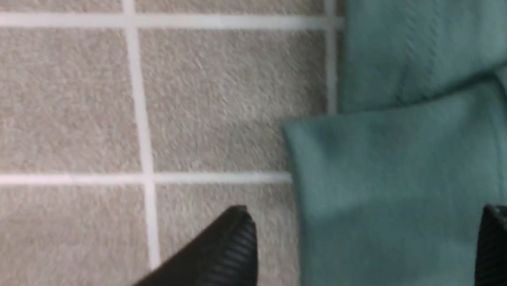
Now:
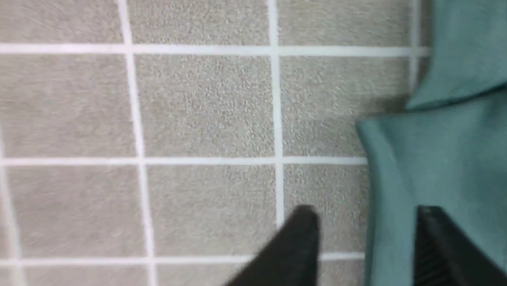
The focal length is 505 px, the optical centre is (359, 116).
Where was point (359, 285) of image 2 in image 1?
out of view
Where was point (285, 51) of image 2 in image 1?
[146, 21]
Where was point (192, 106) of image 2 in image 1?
[22, 102]
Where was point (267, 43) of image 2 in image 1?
[119, 10]
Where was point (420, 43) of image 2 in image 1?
[337, 11]
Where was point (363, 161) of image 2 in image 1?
[268, 178]
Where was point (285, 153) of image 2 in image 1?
[156, 168]
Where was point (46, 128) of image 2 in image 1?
out of view
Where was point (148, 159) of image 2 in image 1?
out of view
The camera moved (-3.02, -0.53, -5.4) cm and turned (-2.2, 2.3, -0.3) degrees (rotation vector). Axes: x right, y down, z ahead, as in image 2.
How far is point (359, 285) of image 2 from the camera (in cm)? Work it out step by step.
Match in image 1: out of view, so can't triangulate
Depth ≈ 19.8 cm
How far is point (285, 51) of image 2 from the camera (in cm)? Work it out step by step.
Match in image 1: (146, 21)
Lens distortion: small
Without the rotation = (146, 21) rotated by (2.2, -2.3, 0.3) degrees = (120, -2)
Disparity in x = 120 − 285 = -165 px
Pixels from centre = 120 − 359 = -239 px
Depth = (focal length × move right − pixels from centre × move ahead) / disparity = (505 × (-3.02) − (-239) × (-5.4)) / (-165) = (-1525.1 − 1290.6) / (-165) = -2815.7 / (-165) = 17.1 cm
